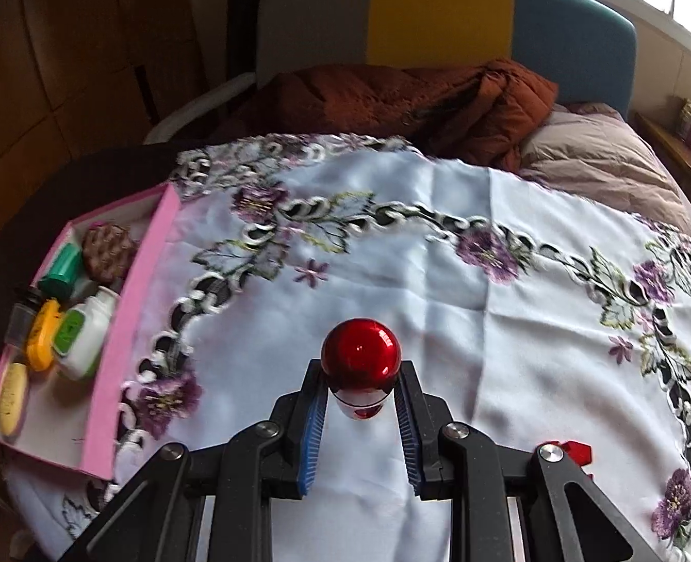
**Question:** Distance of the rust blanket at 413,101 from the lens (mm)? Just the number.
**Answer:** 514

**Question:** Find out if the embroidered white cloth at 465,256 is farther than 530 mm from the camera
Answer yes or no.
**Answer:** no

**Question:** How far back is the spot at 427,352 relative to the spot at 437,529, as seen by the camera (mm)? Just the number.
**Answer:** 70

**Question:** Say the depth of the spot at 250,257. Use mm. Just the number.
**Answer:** 268

